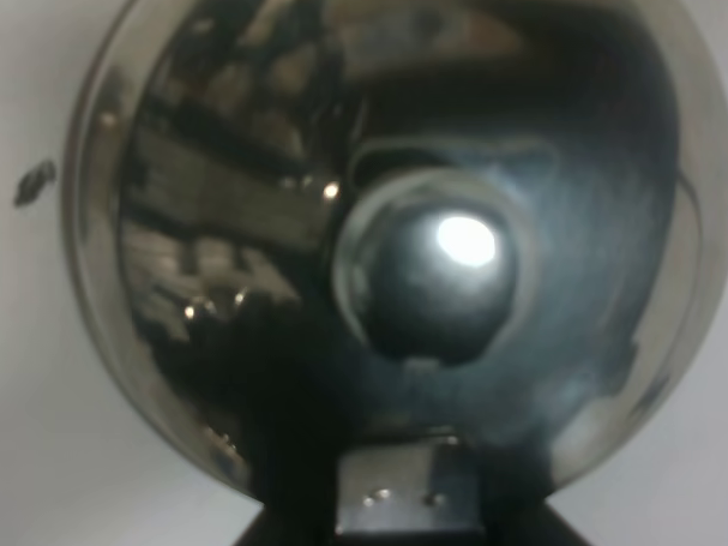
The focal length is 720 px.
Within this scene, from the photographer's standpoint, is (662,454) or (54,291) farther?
(662,454)

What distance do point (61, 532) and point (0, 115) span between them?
0.441 ft

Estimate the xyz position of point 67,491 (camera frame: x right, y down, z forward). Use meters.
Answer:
(-0.089, 0.066, 0.219)

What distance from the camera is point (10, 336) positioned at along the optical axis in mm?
179

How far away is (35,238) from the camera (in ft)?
0.572

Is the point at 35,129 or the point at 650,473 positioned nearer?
the point at 35,129

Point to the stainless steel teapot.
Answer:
[277,204]

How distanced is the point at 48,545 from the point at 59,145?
0.422 ft

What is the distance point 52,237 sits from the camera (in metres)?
0.177

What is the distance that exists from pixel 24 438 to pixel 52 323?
1.41 inches

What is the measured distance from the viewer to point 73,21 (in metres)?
0.157

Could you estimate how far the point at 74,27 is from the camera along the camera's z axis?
0.158 meters

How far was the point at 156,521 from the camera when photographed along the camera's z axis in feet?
0.843

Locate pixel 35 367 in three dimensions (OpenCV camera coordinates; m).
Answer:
(-0.085, 0.025, 0.189)

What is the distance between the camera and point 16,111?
0.157 meters

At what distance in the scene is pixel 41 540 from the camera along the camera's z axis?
22.0 cm

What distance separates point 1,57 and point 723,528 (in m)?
0.292
